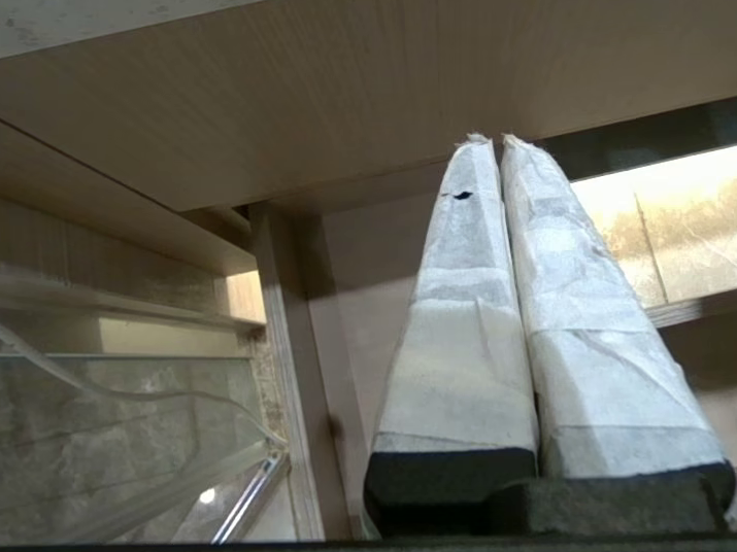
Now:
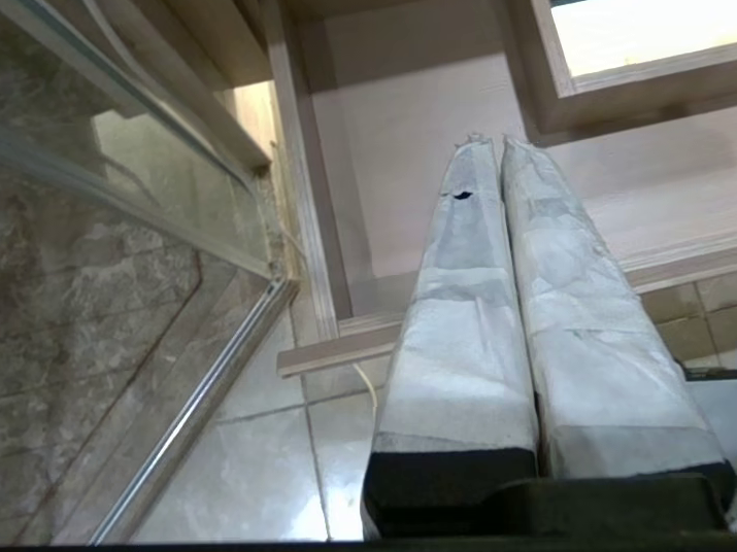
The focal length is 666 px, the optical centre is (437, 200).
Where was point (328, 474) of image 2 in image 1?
out of view
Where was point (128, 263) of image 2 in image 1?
[118, 431]
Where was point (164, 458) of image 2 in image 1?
out of view
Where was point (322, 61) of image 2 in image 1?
[319, 266]
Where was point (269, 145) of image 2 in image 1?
[262, 317]
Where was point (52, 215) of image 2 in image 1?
[39, 378]
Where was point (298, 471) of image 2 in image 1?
out of view
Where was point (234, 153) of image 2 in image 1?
[228, 334]
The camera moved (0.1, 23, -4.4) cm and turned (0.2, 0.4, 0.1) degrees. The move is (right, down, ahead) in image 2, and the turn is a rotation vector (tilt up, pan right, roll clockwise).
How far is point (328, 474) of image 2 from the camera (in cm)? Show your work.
Match in image 1: out of view, so can't triangulate
Estimated depth ≈ 90.0 cm
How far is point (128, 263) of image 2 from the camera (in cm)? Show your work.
Match in image 1: (118, 431)
Lens distortion: small
Corrected for the turn = (118, 431) rotated by (-0.2, -0.4, -0.1) degrees = (112, 435)
Parallax in y = 435 − 263 = 172 px
Pixels from centre = 435 − 200 = 235 px
Depth = (focal length × move down − pixels from centre × move ahead) ÷ parallax = (666 × 23 − 235 × (-4.4)) ÷ 172 = (15318 − (-1034)) ÷ 172 = 16352 ÷ 172 = 95.1 cm
